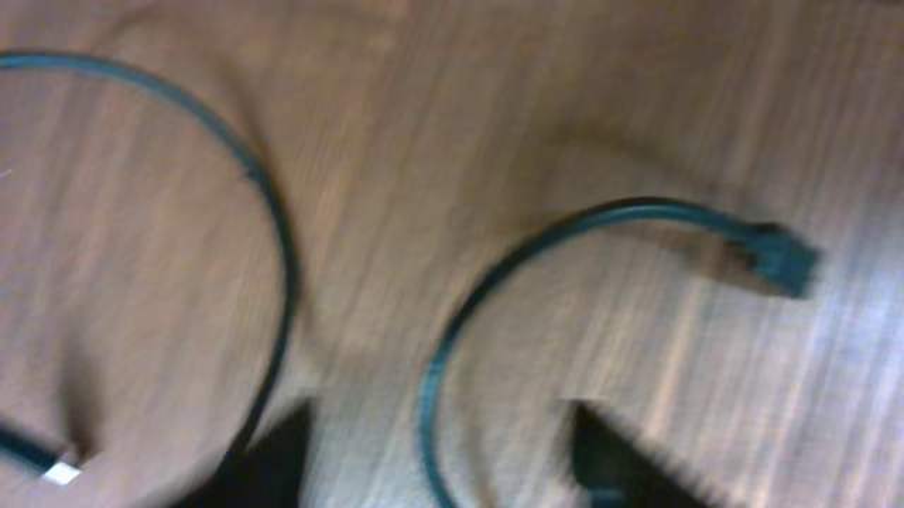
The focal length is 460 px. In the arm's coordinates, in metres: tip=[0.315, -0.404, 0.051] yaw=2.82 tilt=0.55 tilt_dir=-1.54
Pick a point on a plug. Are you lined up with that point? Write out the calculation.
Plug: at (783, 256)
Spot straight below the gripper: (484, 373)
Offset right in the image: about 0.086 m
Offset up in the image: about 0.038 m
Image right, in the arm's axes = (cos(yaw), sin(yaw)) = (cos(2.82), sin(2.82)) = (-0.949, 0.316)
Image up, in the arm's axes = (-sin(yaw), cos(yaw)) = (-0.316, -0.949)
Move = offset right * image right + offset up * image up = 0.086 * (-0.949, 0.316) + 0.038 * (-0.316, -0.949) = (-0.094, -0.009) m
Goal = tip + move = (0.315, -0.404) + (-0.094, -0.009) = (0.221, -0.413) m
Distance to move = sqrt((-0.094)^2 + (-0.009)^2) = 0.094 m
Lined up (within 0.02 m)? 0.094 >= 0.02, so no
